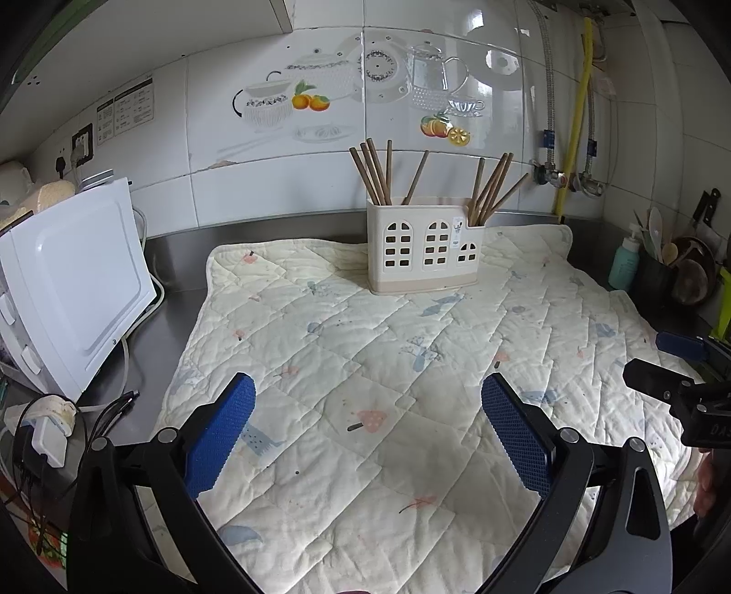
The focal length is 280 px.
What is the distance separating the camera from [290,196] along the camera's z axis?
468mm

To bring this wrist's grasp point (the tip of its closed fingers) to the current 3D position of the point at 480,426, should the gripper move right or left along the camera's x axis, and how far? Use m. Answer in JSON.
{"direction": "right", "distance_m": 0.105}

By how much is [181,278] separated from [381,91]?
52.7 centimetres

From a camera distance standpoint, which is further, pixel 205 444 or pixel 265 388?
pixel 265 388

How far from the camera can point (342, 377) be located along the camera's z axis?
0.954ft

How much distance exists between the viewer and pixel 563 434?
0.206ft

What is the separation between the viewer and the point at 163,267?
473 mm

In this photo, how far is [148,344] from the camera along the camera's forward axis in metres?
0.351

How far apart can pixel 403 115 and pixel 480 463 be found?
1.679 feet

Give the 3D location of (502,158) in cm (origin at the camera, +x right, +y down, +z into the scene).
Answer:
(19.2, -19.6, 33.6)

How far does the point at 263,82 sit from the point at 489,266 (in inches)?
21.87

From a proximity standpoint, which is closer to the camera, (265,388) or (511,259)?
(265,388)

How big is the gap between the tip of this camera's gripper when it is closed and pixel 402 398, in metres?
0.153

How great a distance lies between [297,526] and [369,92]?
0.575 m

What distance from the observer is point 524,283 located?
474mm

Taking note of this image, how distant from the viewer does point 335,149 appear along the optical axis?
438 millimetres

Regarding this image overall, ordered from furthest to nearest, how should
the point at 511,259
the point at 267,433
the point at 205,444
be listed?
1. the point at 511,259
2. the point at 267,433
3. the point at 205,444

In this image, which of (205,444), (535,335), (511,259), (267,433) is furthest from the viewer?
(511,259)

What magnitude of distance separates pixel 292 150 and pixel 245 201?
0.126 metres

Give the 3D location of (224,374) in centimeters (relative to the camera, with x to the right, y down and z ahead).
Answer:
(-16.7, 9.1, 28.6)

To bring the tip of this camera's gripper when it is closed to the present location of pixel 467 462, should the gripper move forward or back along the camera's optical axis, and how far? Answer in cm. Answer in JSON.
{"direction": "forward", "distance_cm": 6.7}

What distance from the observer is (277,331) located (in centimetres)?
36.1

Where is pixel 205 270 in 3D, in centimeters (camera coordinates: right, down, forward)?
(-32.0, -5.0, 48.8)

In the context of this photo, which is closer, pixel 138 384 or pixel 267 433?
pixel 267 433

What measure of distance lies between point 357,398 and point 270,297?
250 millimetres

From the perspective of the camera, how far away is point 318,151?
0.436 m

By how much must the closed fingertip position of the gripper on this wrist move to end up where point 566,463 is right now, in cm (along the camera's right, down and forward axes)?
(5.3, 1.0, -7.9)
